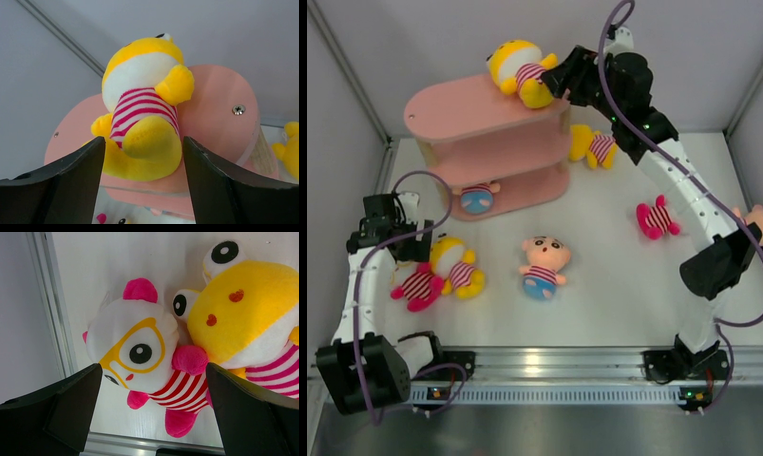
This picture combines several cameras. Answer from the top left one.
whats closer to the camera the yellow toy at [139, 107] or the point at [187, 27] the yellow toy at [139, 107]
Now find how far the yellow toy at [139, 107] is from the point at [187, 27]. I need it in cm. around 30.7 centimeters
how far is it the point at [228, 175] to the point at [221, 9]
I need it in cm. around 34.1 centimeters
